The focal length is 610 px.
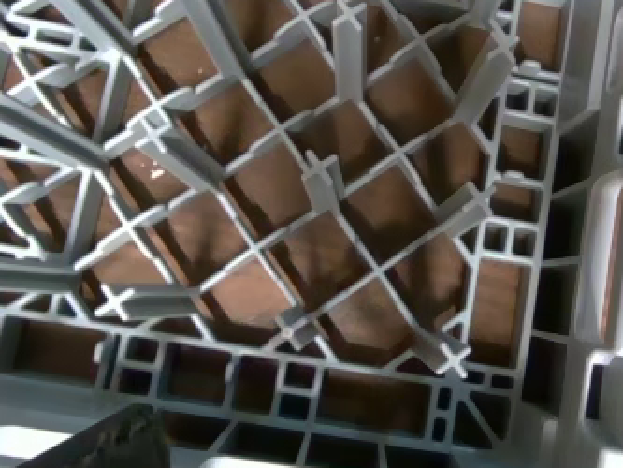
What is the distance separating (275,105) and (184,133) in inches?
1.73

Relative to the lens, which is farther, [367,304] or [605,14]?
[367,304]

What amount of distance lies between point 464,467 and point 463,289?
7.8 cm

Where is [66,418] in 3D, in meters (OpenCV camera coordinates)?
(-0.086, 0.066, 0.239)

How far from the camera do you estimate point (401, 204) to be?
0.926ft

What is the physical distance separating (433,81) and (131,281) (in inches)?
6.54

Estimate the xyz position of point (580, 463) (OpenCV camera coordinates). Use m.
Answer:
(0.089, 0.076, 0.189)

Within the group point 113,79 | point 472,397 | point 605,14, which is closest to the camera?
point 605,14

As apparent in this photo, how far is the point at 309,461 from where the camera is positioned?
0.26m

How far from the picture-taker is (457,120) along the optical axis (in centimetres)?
27.3

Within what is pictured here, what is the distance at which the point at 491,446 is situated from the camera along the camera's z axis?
259mm

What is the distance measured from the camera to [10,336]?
0.28 m

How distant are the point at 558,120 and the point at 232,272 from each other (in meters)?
0.17

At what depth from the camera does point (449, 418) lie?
26.2 cm

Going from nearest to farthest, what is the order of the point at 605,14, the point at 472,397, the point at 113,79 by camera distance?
the point at 605,14 → the point at 472,397 → the point at 113,79

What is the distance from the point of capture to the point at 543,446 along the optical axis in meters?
0.22

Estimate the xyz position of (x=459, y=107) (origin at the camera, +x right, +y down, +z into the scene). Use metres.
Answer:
(0.065, -0.055, 0.259)

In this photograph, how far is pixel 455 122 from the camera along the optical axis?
0.28 metres

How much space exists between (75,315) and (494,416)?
0.610 feet

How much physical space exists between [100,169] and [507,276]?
0.19 metres

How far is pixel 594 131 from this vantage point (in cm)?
23.6

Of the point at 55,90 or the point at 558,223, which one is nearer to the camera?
the point at 558,223
